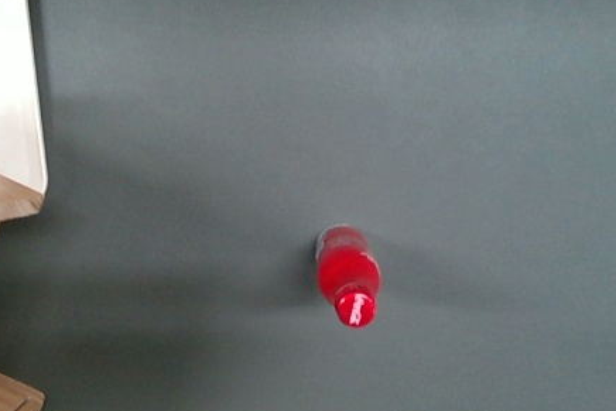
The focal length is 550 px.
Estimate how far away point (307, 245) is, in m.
0.567
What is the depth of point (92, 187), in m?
0.570
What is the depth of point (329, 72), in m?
0.529
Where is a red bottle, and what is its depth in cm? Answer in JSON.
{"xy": [348, 280], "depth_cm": 41.3}
